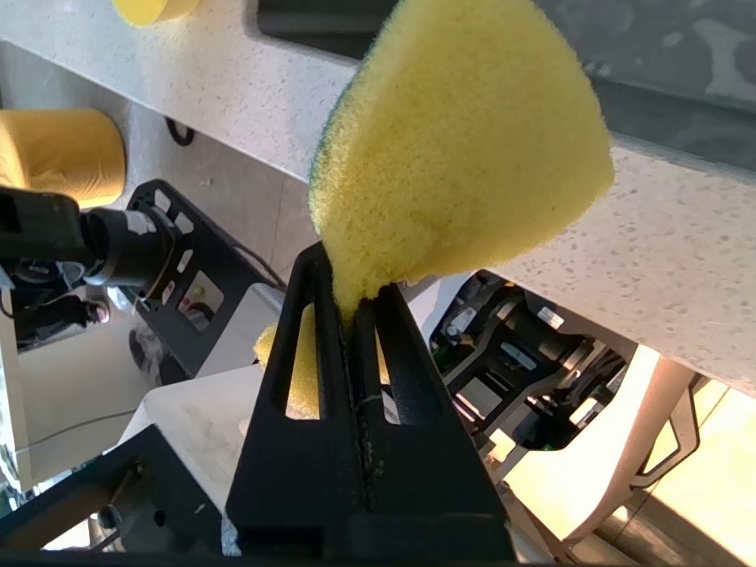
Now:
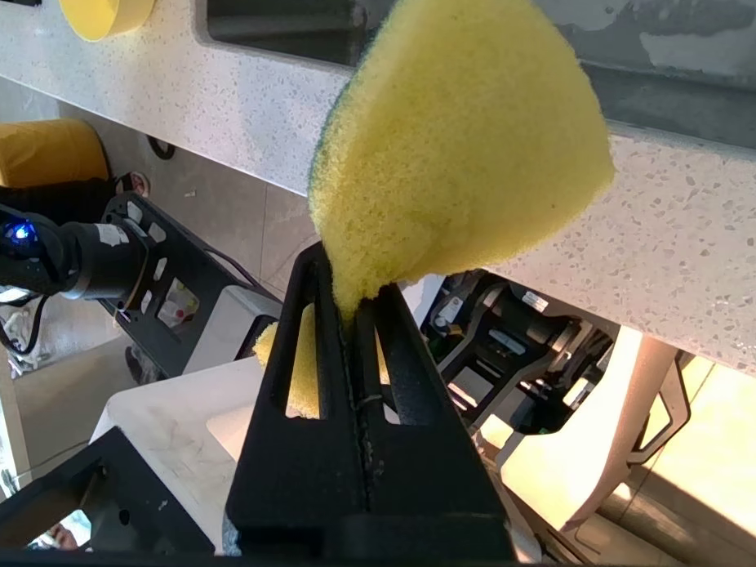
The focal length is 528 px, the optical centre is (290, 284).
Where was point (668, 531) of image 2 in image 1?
[662, 555]
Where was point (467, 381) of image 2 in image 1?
[475, 393]
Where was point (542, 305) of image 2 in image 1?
[557, 323]
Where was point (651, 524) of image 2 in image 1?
[646, 547]
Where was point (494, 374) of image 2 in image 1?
[503, 387]
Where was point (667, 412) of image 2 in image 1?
[675, 438]
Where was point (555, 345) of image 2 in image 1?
[567, 362]
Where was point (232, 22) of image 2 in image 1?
[283, 18]
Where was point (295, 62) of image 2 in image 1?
[350, 65]
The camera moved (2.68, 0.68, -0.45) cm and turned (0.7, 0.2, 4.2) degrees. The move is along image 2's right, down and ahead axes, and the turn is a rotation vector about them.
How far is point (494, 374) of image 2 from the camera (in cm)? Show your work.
Match in image 1: (503, 387)
Lens distortion: small
Corrected for the turn = (503, 387) rotated by (-0.7, -0.2, -4.2) degrees = (509, 378)
Shift in x = 509 − 494 = 15 px
Pixels from centre = 509 − 290 = 219 px
Depth = (focal length × move right − pixels from centre × move ahead) ÷ shift = (528 × 2.68 − 219 × (-0.45)) ÷ 15 = (1415.04 − (-98.55)) ÷ 15 = 1513.59 ÷ 15 = 100.9 cm
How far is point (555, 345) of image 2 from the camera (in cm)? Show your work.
Match in image 1: (567, 362)
Lens distortion: small
Corrected for the turn = (567, 362) rotated by (-0.7, -0.2, -4.2) degrees = (570, 348)
Shift in x = 570 − 555 = 15 px
Pixels from centre = 570 − 290 = 280 px
Depth = (focal length × move right − pixels from centre × move ahead) ÷ shift = (528 × 2.68 − 280 × (-0.45)) ÷ 15 = (1415.04 − (-126)) ÷ 15 = 1541.04 ÷ 15 = 102.7 cm
